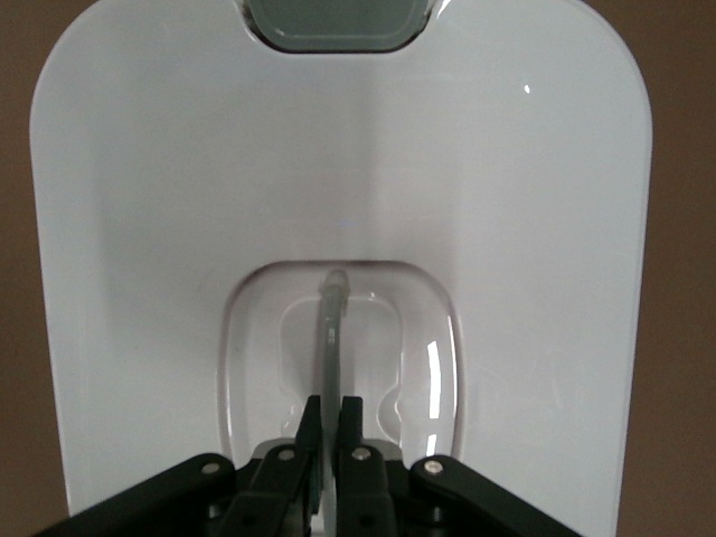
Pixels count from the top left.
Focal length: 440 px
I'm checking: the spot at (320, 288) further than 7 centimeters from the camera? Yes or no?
yes

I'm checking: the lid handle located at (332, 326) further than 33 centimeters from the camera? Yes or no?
no

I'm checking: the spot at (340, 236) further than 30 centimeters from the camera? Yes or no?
no

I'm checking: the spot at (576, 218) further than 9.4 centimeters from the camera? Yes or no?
yes

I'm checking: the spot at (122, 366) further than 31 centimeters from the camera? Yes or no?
no

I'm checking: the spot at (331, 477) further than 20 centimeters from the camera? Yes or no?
no

